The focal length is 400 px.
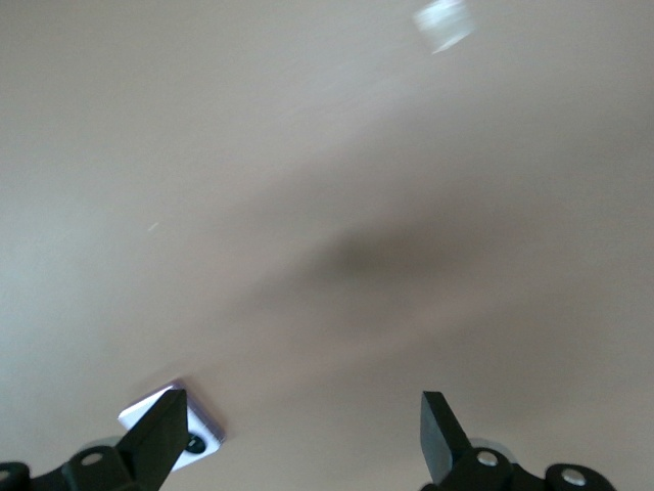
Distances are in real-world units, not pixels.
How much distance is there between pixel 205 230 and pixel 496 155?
0.790 feet

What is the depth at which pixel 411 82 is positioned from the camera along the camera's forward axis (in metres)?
0.284

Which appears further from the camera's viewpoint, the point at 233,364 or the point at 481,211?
the point at 233,364

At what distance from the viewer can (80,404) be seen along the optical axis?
42.2cm

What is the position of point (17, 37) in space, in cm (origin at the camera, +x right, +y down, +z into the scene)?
(-23.7, -16.1, 29.9)

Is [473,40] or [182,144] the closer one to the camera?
[473,40]

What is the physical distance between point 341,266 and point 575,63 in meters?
0.223

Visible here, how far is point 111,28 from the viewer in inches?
11.44

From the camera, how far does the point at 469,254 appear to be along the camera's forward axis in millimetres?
323

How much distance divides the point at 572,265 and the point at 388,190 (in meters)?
0.161

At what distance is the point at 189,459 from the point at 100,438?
4.27 inches

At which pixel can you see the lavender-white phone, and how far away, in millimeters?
(198, 442), 406 millimeters

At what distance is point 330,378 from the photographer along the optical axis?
37.7cm

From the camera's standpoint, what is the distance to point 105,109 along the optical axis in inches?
12.29

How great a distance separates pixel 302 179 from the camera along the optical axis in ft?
1.035

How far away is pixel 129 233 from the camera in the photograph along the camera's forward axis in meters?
0.348

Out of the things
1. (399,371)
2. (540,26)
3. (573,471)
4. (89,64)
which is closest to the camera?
(573,471)

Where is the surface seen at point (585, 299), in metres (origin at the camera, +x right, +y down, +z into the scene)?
(0.211, 0.041, 0.325)
